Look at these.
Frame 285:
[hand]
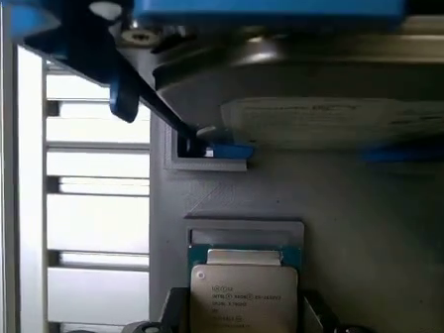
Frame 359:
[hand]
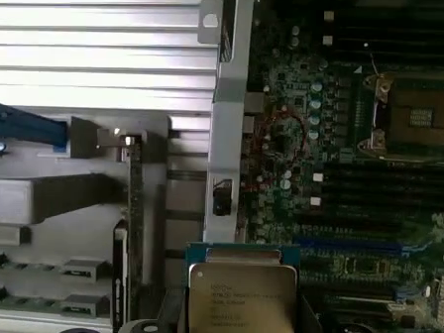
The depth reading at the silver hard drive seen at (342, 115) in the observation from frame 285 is 0.087 meters.
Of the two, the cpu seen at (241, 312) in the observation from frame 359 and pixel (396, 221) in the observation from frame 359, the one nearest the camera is the cpu seen at (241, 312) in the observation from frame 359.
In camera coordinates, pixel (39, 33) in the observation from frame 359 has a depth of 0.388 meters.
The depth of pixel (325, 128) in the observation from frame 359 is 0.353 meters.
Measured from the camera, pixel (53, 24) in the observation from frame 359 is 0.387 meters away.
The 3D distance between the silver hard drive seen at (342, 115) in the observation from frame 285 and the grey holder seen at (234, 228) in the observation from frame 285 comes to 0.103 meters.
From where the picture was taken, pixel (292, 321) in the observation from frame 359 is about 0.132 meters away.
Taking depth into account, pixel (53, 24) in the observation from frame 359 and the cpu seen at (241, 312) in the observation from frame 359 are 0.362 meters apart.
